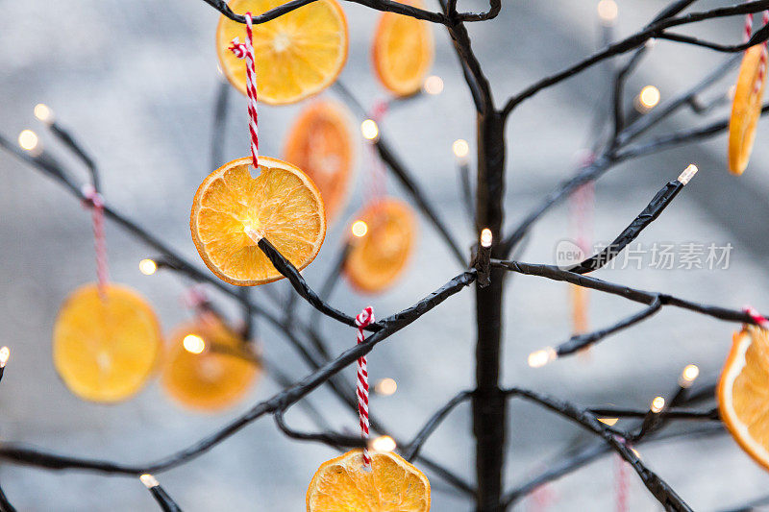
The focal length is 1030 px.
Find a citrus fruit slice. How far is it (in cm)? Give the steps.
Position in the image: (259, 216)
Opposite edges: (192, 237), (322, 201)
Apparent span = √((322 − 192)² + (237 − 201)²) = 135 px
True span ≈ 6.1 cm
Distance from the camera = focal length × true span / apparent span = 1030 × 6.1 / 135 = 46.5 cm
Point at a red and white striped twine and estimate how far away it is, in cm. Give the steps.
Position in the image: (362, 380)
Opposite edges: (364, 307), (366, 469)
Apparent span = √((366 − 364)² + (469 − 307)²) = 162 px
True span ≈ 7.3 cm
Distance from the camera = focal length × true span / apparent span = 1030 × 7.3 / 162 = 46.4 cm
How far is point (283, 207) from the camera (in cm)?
46.4
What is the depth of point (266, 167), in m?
0.457
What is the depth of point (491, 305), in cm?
54.4
